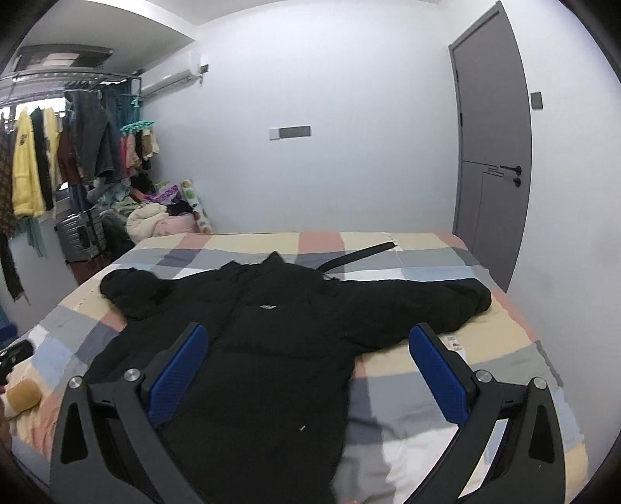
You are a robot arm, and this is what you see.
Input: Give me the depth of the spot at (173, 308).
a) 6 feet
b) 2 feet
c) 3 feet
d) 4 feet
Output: b)
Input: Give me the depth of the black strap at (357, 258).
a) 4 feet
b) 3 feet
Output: b)
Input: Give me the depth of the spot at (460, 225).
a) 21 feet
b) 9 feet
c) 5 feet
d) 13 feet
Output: c)
